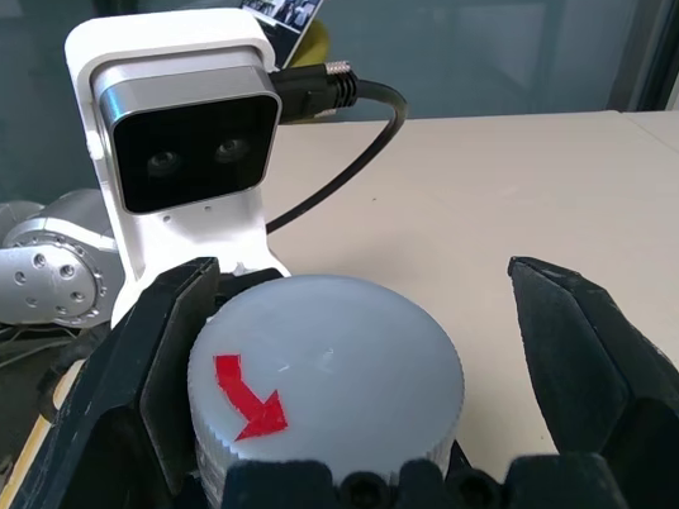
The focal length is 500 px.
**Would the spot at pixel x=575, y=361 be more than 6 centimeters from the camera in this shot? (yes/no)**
Yes.

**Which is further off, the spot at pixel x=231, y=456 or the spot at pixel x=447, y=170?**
The spot at pixel x=447, y=170.

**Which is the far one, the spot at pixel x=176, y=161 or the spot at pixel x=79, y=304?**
The spot at pixel x=79, y=304.

